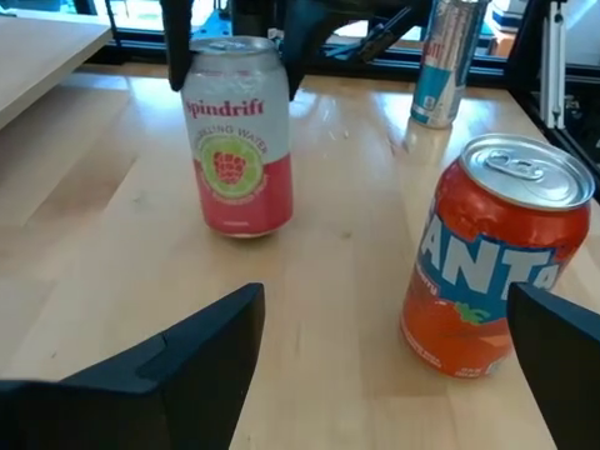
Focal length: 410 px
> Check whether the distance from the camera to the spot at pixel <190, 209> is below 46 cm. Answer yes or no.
Yes
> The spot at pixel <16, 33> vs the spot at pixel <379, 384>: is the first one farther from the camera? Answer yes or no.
Yes
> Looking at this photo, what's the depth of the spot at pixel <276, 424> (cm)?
20.1 cm
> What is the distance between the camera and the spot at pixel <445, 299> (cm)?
18.2 cm
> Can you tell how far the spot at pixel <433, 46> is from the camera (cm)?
40.0 cm
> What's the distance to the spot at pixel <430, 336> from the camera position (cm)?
20.3 cm
